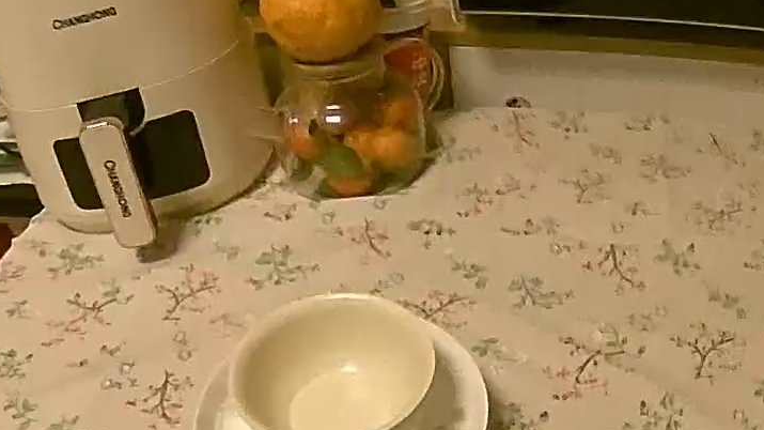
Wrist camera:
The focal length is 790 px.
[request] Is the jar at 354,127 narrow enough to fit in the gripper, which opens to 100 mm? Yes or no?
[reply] no
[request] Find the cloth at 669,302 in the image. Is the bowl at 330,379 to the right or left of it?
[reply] left
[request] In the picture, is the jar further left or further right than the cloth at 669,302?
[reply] left
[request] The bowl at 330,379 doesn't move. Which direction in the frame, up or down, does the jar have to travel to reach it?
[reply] down
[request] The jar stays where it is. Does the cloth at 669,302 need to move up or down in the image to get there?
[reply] up
